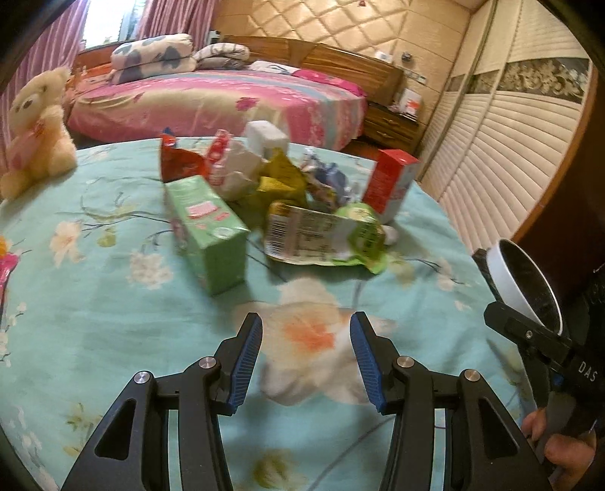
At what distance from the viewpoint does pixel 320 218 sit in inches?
7.71

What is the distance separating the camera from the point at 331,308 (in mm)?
178

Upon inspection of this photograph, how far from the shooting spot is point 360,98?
4.829 feet

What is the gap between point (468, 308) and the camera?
21.3 centimetres

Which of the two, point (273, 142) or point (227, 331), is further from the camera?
point (273, 142)

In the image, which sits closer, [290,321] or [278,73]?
[290,321]

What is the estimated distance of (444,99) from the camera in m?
1.44

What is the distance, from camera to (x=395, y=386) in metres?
0.07

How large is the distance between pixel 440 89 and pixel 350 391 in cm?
243.7

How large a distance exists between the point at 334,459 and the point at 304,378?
0.06m

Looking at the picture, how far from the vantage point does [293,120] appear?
64.8 centimetres

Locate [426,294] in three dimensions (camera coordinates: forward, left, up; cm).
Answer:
(21.3, -11.9, -3.4)

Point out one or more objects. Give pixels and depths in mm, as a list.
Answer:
- flattened green pouch (325, 238): 204 mm
- floral cloth (114, 295): 139 mm

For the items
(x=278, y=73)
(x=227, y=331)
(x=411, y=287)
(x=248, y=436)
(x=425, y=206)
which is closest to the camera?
(x=248, y=436)

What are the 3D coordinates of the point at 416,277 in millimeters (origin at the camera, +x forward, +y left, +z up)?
(229, -115, -18)

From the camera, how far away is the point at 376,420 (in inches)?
4.58
